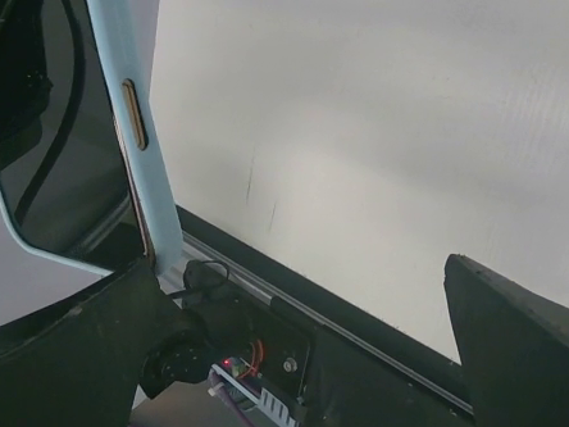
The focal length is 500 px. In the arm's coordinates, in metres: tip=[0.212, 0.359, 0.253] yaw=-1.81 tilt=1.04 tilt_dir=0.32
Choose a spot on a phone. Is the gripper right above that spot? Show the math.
Phone: at (77, 171)
Spot straight below the gripper: (548, 217)
Error right in the picture ≈ -0.059 m
Error up in the picture ≈ 0.029 m
Picture right, in the arm's axes = (cos(yaw), sin(yaw)) = (cos(-1.81), sin(-1.81)) = (-0.237, -0.972)
Picture up, in the arm's axes = (-sin(yaw), cos(yaw)) = (0.972, -0.237)
Move = error right × picture right + error up × picture up = -0.059 × (-0.237, -0.972) + 0.029 × (0.972, -0.237) = (0.042, 0.050) m
New position = tip + move = (0.212, 0.359) + (0.042, 0.050) = (0.254, 0.409) m
Distance to move = √(0.042² + 0.050²) = 0.065 m
Lined up (within 0.02 m)? 0.065 ≥ 0.02, so no
